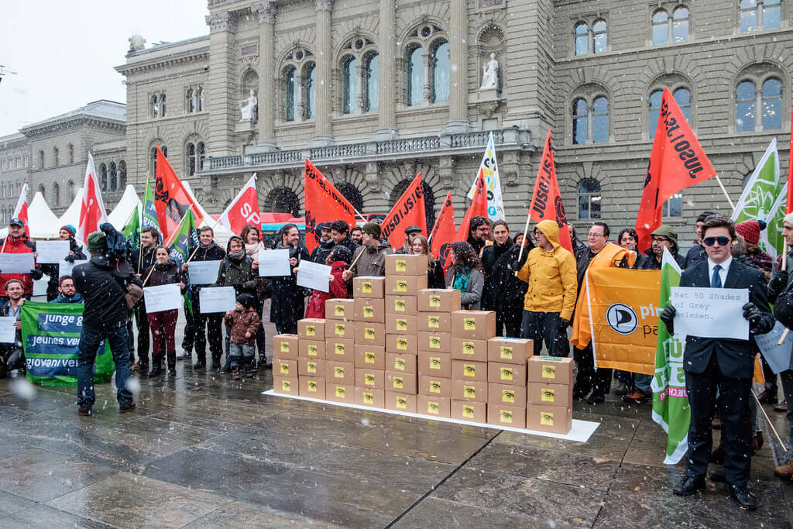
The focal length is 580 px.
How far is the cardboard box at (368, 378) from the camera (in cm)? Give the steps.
Edges: (355, 377), (384, 380)
Real size ≈ 33.0 cm
Apparent size = √((384 − 355)² + (380 − 377)²) = 29 px
Depth = focal length × real size / apparent size = 580 × 33.0 / 29 = 660.0 cm
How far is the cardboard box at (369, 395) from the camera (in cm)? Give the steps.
Edges: (355, 395), (384, 399)
Real size ≈ 32.8 cm
Apparent size = √((384 − 355)² + (399 − 395)²) = 29 px
Depth = focal length × real size / apparent size = 580 × 32.8 / 29 = 656.0 cm
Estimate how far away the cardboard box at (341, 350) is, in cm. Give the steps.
Edges: (325, 350), (354, 350)
Real size ≈ 33.0 cm
Apparent size = 354 − 325 = 29 px
Depth = focal length × real size / apparent size = 580 × 33.0 / 29 = 660.0 cm
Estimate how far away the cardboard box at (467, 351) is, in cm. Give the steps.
Edges: (451, 348), (487, 351)
Real size ≈ 36.8 cm
Apparent size = √((487 − 451)² + (351 − 348)²) = 36 px
Depth = focal length × real size / apparent size = 580 × 36.8 / 36 = 592.9 cm
